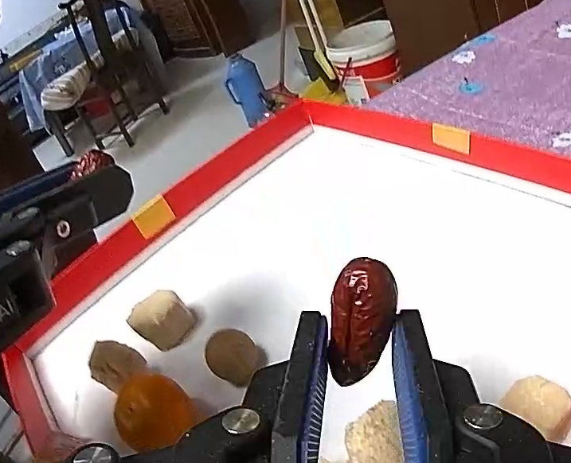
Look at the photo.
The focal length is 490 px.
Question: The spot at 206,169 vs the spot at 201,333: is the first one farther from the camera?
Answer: yes

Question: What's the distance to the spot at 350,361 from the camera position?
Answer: 113mm

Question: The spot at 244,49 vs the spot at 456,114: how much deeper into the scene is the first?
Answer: 3377mm

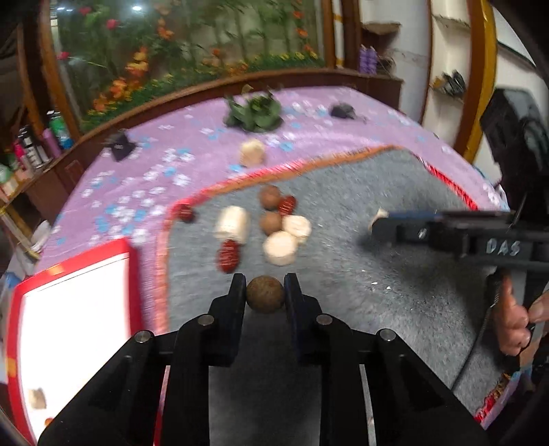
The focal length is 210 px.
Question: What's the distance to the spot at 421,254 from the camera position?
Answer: 168mm

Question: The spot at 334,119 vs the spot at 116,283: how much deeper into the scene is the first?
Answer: 221mm

